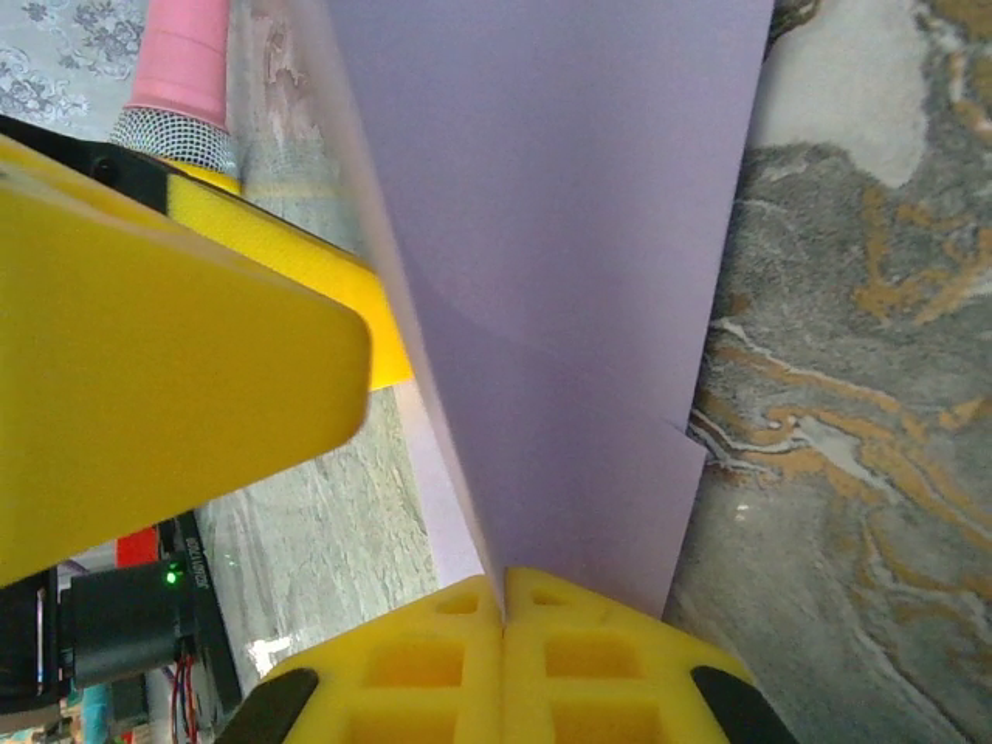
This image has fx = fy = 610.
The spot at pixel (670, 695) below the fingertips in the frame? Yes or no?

Yes.

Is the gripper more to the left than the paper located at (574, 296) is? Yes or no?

Yes.

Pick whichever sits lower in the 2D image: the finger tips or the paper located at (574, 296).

The finger tips.

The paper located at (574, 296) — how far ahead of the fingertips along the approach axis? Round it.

2 cm.

